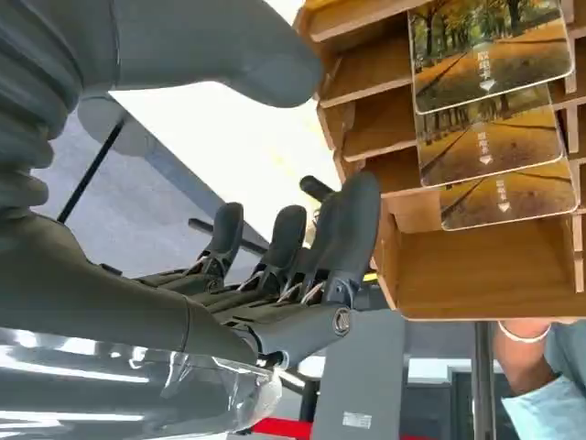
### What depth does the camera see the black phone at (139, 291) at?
I don't see the black phone anywhere in the frame.

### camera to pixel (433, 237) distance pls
26.0 cm.

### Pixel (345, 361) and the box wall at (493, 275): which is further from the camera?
Pixel (345, 361).

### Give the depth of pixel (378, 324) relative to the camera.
106.7 cm.

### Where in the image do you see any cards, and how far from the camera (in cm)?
(488, 45), 14.8 cm

